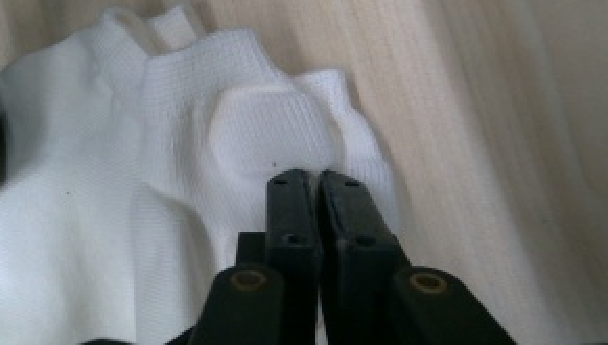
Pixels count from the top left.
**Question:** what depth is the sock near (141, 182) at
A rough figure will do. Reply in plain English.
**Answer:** Estimated at 11 centimetres.

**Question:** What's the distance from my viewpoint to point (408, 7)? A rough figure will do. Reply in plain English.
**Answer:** I'd say 12 centimetres.

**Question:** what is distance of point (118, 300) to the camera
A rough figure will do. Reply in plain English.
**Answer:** I'd estimate 11 centimetres.

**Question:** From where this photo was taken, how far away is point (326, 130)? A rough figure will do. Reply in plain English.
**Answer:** That's 10 centimetres.

